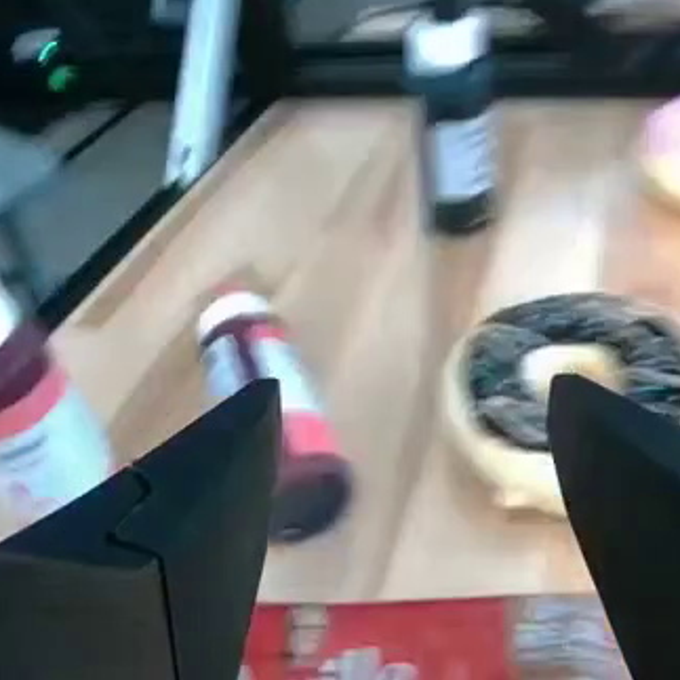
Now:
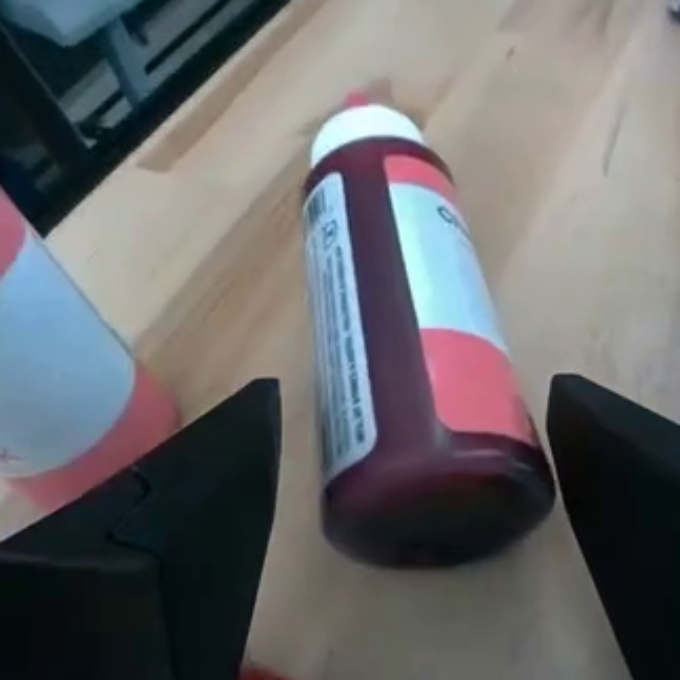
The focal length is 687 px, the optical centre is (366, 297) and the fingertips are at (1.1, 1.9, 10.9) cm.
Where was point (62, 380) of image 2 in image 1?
[78, 457]
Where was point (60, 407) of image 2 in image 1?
[75, 473]
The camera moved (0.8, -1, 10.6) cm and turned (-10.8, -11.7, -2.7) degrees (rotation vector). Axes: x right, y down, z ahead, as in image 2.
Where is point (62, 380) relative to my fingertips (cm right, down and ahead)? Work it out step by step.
In image 1: (78, 457)
Lens distortion: small
Corrected for the turn = (78, 457) rotated by (10.8, 11.7, 2.7) degrees = (233, 309)
Shift in x = 233 − 62 = 171 px
Pixels from centre = 233 − 366 = -133 px
Depth = (focal length × move right − pixels from centre × move ahead) / shift = (687 × 0.8 − (-133) × 10.6) / 171 = (549.6 − (-1409.8)) / 171 = 1959.4 / 171 = 11.5 cm
Right of the camera = (x − centre x) × depth / focal length = (62 − 366) × 11.5 / 687 = -5.1 cm
Down from the camera = (y − centre y) × depth / focal length = (380 − 297) × 11.5 / 687 = 1.4 cm
From the fingertips = (right, down, depth) − fingertips = (-5.1, 1.4, 11.5) − (1.1, 1.9, 10.9) = (-6.2, -0.5, 0.6) cm
Between the fingers? no
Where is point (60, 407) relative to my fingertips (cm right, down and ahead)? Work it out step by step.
In image 1: (75, 473)
Lens distortion: small
Corrected for the turn = (75, 473) rotated by (10.8, 11.7, 2.7) degrees = (231, 324)
Shift in x = 231 − 60 = 171 px
Pixels from centre = 231 − 366 = -135 px
Depth = (focal length × move right − pixels from centre × move ahead) / shift = (687 × 0.8 − (-135) × 10.6) / 171 = (549.6 − (-1431)) / 171 = 1980.6 / 171 = 11.6 cm
Right of the camera = (x − centre x) × depth / focal length = (60 − 366) × 11.6 / 687 = -5.2 cm
Down from the camera = (y − centre y) × depth / focal length = (407 − 297) × 11.6 / 687 = 1.9 cm
From the fingertips = (right, down, depth) − fingertips = (-5.2, 1.9, 11.6) − (1.1, 1.9, 10.9) = (-6.3, 0.0, 0.7) cm
Between the fingers? no
